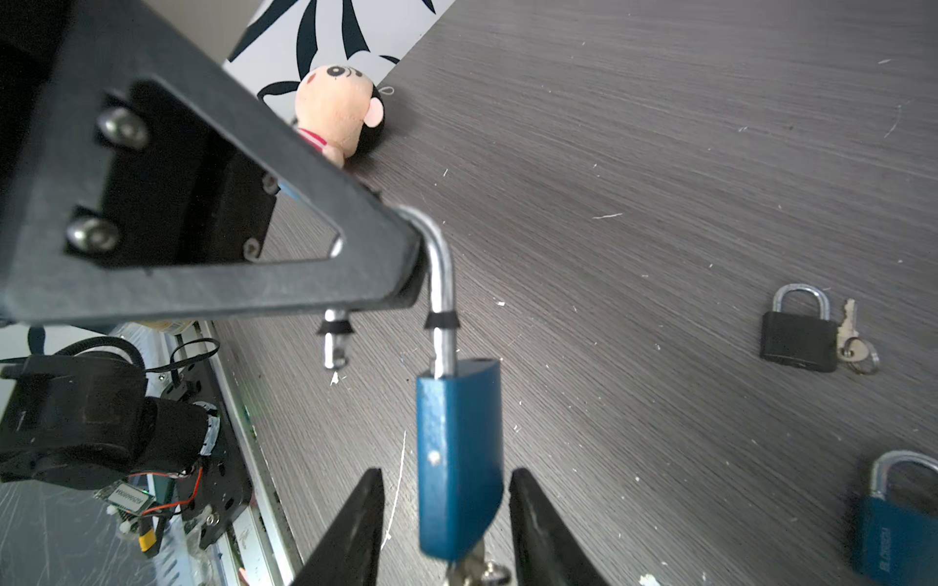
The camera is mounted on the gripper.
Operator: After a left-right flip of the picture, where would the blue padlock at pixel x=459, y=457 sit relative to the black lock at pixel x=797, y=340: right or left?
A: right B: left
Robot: A
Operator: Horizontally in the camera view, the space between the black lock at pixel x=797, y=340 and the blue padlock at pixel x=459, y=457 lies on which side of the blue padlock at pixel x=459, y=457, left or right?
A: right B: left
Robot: A
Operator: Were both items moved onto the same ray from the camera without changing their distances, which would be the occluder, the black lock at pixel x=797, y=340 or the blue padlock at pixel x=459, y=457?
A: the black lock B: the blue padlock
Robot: B
